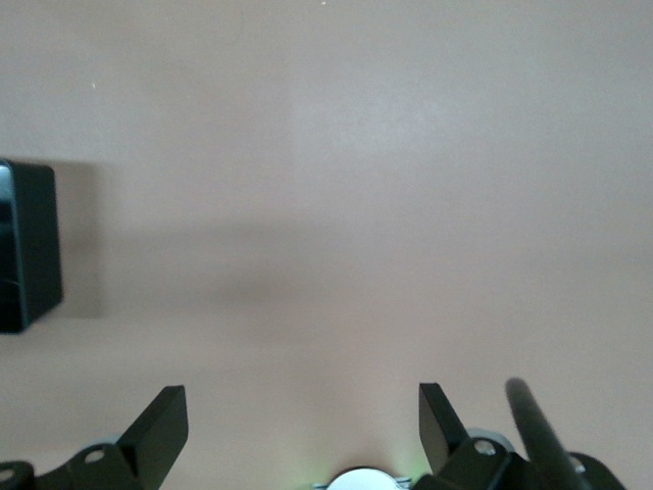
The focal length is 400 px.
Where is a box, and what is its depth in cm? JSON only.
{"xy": [26, 245], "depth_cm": 52.4}
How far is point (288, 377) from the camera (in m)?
0.679
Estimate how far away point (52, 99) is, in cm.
57.5
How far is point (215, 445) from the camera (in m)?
0.699
